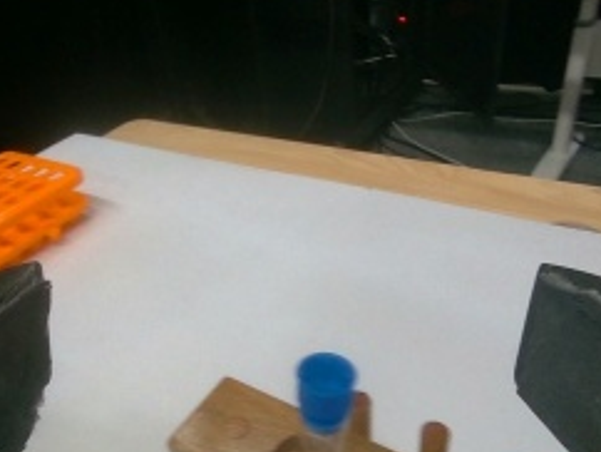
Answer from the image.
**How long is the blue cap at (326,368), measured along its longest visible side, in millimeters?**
around 22 mm

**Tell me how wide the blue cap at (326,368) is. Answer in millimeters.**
around 14 mm

